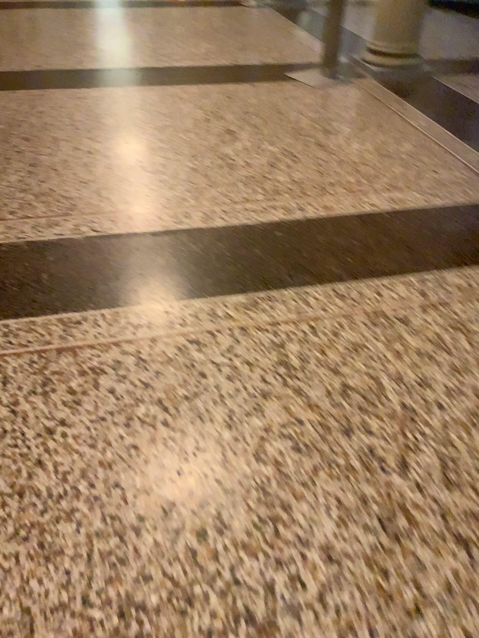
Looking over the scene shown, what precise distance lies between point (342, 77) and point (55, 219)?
10.2 ft

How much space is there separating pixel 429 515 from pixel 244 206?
5.62 ft

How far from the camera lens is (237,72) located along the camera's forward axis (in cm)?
462

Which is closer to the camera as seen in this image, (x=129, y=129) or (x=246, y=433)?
(x=246, y=433)

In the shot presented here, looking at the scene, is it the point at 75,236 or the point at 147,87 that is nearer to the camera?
the point at 75,236

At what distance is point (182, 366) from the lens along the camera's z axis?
1.72m

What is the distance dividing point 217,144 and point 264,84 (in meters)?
1.49

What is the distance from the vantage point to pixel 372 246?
2371 mm

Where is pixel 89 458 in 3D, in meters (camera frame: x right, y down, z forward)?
(-0.40, 0.39, 1.42)

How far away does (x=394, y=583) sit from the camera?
1.19 meters

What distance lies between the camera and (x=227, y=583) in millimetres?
1182

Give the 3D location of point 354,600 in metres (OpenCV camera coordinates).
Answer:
(0.25, 0.63, 1.16)

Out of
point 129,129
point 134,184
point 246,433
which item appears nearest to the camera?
point 246,433

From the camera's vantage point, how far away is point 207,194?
8.91 feet

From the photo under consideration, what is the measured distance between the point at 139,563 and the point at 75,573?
0.14 metres

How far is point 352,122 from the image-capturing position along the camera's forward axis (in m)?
3.74

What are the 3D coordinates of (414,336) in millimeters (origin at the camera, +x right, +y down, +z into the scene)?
(621, 86, 1882)

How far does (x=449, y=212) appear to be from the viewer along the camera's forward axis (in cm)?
268

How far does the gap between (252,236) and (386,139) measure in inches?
64.6

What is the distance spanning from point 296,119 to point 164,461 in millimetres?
2960

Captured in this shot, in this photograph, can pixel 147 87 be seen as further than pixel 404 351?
Yes

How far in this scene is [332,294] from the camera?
6.82ft

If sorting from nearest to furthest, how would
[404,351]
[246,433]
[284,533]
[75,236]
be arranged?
[284,533] → [246,433] → [404,351] → [75,236]
